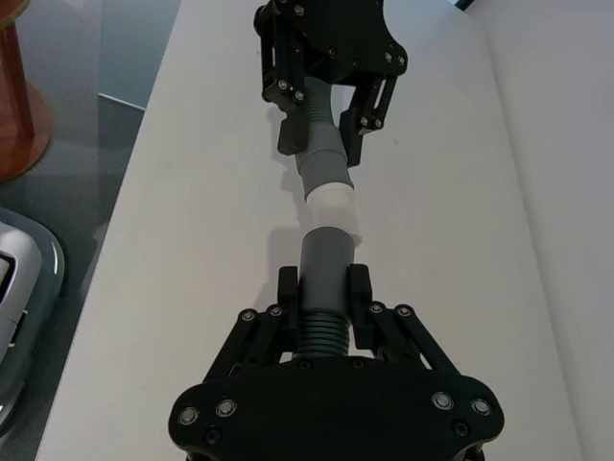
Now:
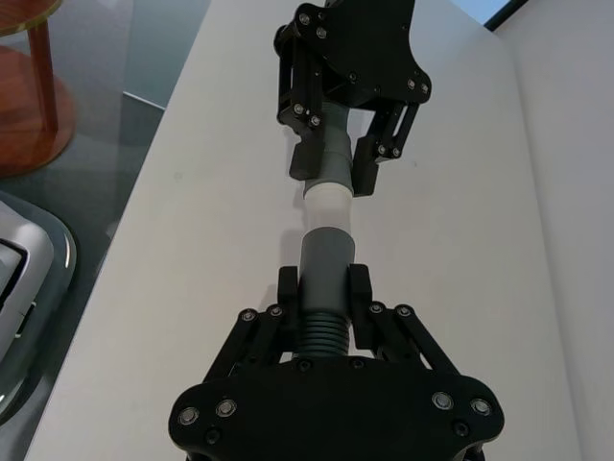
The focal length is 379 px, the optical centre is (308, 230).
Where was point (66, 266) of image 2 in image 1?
[55, 272]
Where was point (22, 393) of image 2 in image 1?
[20, 403]
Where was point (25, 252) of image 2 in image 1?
[13, 259]
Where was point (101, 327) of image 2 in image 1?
[102, 317]
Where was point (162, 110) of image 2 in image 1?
[142, 111]
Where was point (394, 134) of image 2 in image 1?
[375, 107]
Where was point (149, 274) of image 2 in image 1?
[145, 263]
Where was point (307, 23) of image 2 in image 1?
[285, 1]
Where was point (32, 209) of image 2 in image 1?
[15, 217]
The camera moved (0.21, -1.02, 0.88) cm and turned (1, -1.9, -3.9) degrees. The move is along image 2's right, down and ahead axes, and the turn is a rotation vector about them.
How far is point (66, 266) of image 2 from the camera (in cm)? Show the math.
Same point in image 1: (55, 272)
Lens distortion: small
Corrected for the turn = (55, 272) rotated by (-1, 1.9, 3.9) degrees = (70, 261)
Shift in y = 261 − 266 = -5 px, too small to triangulate
Depth by eye ≈ 86.5 cm
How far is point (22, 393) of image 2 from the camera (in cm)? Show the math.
Same point in image 1: (20, 403)
Lens distortion: small
Corrected for the turn = (20, 403) rotated by (-1, 1.9, 3.9) degrees = (26, 387)
Shift in y = 387 − 393 = -6 px, too small to triangulate
Depth by eye ≈ 82.4 cm
